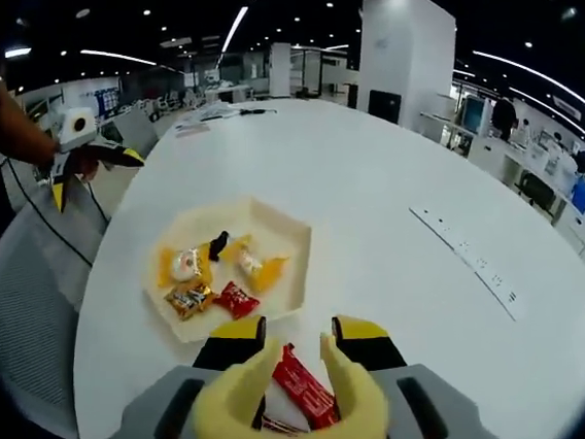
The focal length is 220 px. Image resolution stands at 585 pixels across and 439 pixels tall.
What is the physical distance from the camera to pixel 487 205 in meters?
0.396

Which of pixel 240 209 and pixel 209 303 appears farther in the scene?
pixel 240 209

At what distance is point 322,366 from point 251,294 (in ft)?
0.348

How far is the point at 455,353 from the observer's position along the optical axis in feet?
0.499

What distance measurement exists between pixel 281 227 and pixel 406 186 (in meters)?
0.324

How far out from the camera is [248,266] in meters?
0.232

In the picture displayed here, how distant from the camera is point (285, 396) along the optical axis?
0.463 feet

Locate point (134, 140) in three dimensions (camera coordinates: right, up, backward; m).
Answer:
(-1.068, 0.532, -1.112)

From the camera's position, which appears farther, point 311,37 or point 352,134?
point 311,37

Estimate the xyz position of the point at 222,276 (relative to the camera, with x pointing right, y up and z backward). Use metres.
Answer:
(-0.083, -0.068, -0.244)

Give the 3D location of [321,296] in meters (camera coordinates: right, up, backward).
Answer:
(0.032, -0.086, -0.231)

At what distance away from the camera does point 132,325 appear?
18.1cm

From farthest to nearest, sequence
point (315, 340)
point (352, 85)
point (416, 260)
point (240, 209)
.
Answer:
point (352, 85), point (240, 209), point (416, 260), point (315, 340)

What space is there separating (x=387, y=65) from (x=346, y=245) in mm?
3030

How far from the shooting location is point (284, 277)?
243 millimetres

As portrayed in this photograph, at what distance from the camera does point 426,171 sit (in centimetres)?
52.3

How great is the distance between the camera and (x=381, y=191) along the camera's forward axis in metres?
0.420

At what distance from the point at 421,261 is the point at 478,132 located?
216.1 centimetres

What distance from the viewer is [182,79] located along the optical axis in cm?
494.3

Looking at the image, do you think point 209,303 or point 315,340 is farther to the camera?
point 209,303

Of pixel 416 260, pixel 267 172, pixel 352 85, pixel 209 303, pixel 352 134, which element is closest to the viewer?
pixel 209 303

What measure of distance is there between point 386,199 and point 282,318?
305mm

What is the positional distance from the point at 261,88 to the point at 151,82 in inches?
137.61
